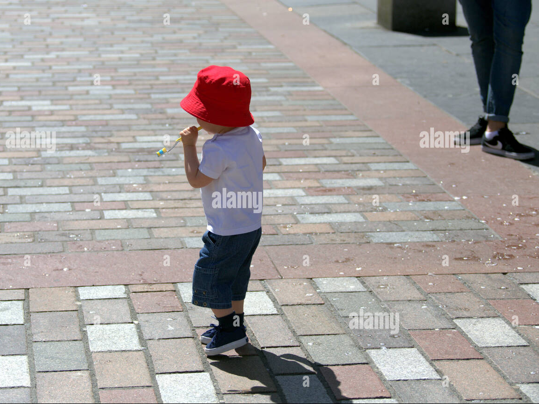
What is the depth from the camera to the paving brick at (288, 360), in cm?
322.3
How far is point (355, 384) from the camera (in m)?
3.06
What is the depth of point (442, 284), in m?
3.94
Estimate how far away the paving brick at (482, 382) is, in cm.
306.2
